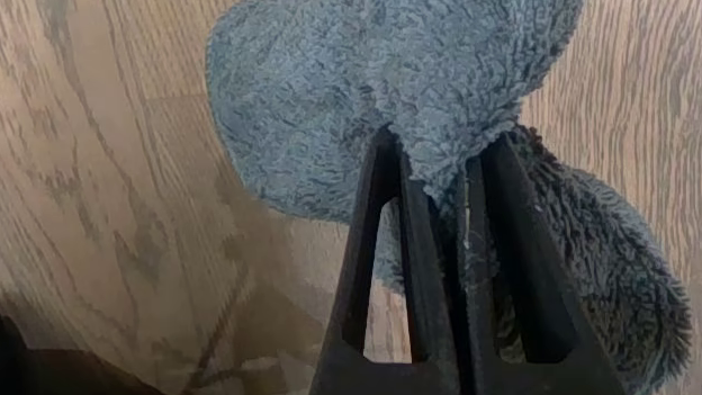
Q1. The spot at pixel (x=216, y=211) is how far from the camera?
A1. 0.509 metres

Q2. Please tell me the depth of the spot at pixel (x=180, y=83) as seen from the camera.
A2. 0.470 metres

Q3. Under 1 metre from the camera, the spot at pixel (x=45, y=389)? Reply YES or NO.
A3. YES

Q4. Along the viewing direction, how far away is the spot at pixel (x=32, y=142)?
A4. 0.492 metres

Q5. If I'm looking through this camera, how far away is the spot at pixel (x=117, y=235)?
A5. 0.521 metres

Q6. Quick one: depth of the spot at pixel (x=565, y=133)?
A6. 0.475 metres

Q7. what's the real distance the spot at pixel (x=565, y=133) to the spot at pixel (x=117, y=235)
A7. 0.319 metres

